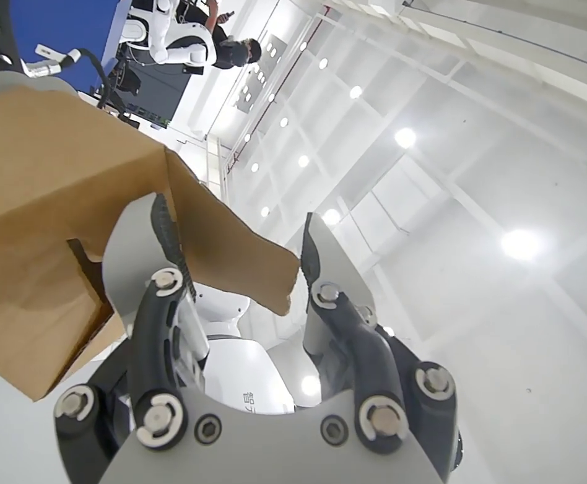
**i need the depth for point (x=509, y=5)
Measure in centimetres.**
Its depth is about 422.3 cm.

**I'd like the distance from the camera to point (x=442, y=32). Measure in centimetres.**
Roughly 486.9 cm.

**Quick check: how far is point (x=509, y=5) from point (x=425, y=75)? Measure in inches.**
60.1 in

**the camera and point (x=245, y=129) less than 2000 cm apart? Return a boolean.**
true

